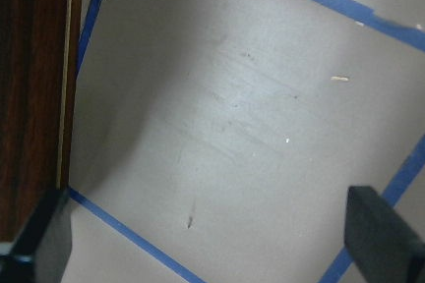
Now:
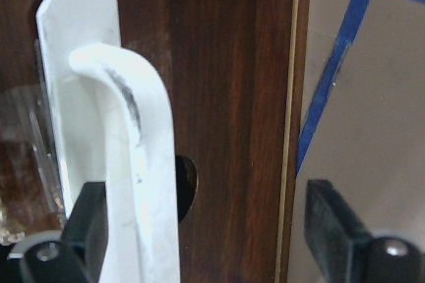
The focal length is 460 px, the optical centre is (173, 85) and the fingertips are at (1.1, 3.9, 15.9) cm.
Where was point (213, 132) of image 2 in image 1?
out of view
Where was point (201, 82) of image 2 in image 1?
out of view
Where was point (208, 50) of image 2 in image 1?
out of view
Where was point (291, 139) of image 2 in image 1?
[71, 40]
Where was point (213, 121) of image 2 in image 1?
out of view
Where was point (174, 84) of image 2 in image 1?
out of view
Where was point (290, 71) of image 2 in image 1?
out of view
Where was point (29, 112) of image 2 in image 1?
out of view
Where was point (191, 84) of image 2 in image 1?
out of view
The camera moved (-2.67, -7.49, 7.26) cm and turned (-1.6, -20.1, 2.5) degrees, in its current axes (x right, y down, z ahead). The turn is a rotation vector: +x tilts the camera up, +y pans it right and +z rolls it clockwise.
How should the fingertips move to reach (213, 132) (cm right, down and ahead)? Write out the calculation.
Same point in image 1: out of view, so can't triangulate
Depth by eye ~ 22.2 cm
Right of the camera = (x - centre x) * depth / focal length = (213 - 173) * 22.2 / 460 = 1.9 cm
Down from the camera = (y - centre y) * depth / focal length = (132 - 85) * 22.2 / 460 = 2.3 cm
From the fingertips = (right, down, depth) - fingertips = (1.9, 2.3, 22.2) - (1.1, 3.9, 15.9) = (0.8, -1.6, 6.3) cm
Between the fingers? no
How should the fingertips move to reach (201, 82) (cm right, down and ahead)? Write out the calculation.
Same point in image 1: out of view, so can't triangulate
Depth by eye ~ 20.5 cm
Right of the camera = (x - centre x) * depth / focal length = (201 - 173) * 20.5 / 460 = 1.2 cm
Down from the camera = (y - centre y) * depth / focal length = (82 - 85) * 20.5 / 460 = -0.1 cm
From the fingertips = (right, down, depth) - fingertips = (1.2, -0.1, 20.5) - (1.1, 3.9, 15.9) = (0.1, -4.0, 4.6) cm
Between the fingers? no
